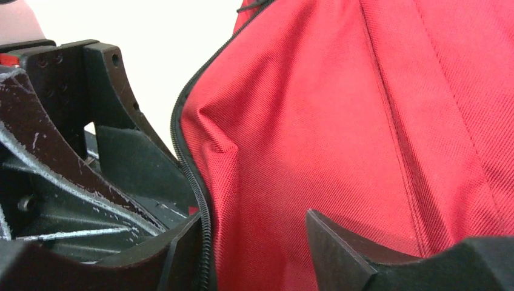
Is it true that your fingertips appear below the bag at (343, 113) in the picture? Yes.
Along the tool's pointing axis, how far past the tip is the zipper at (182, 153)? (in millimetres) About 27 mm.
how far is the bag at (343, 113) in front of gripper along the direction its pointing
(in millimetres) About 55 mm.
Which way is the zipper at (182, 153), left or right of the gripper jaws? Left.
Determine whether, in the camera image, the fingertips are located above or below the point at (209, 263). Above.
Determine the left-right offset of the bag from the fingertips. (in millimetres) Right 55 mm.
